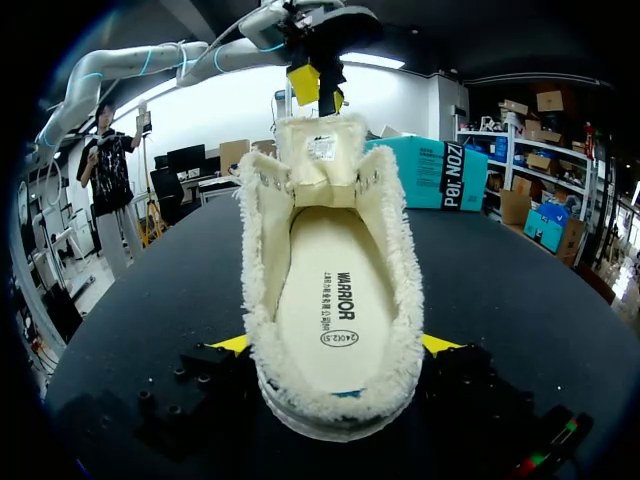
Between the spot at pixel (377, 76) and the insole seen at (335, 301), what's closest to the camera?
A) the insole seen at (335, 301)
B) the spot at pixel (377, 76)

A

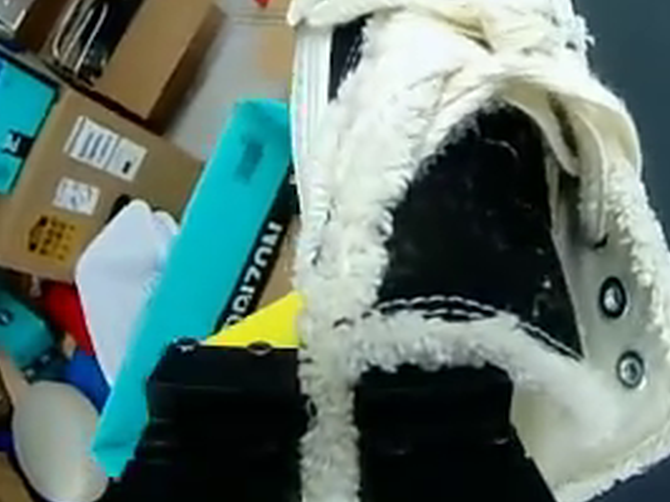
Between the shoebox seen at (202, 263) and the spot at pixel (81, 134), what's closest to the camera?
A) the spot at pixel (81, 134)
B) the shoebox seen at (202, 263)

B

